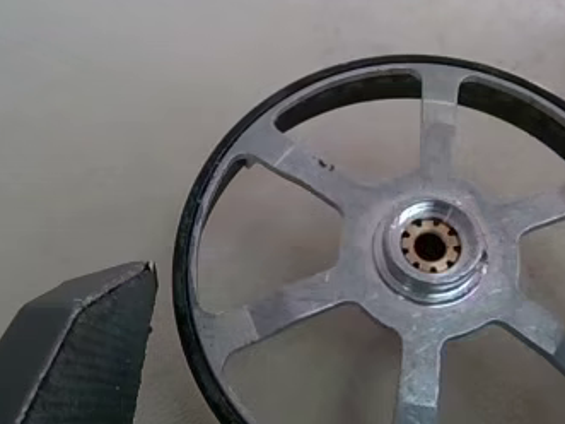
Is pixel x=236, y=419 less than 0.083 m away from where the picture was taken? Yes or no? No
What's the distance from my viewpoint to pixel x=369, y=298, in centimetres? 11.4
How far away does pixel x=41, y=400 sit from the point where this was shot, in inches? 2.6
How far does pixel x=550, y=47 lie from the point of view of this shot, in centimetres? 19.3
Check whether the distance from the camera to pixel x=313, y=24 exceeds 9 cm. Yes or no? Yes
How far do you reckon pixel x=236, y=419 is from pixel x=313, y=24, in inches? 5.3
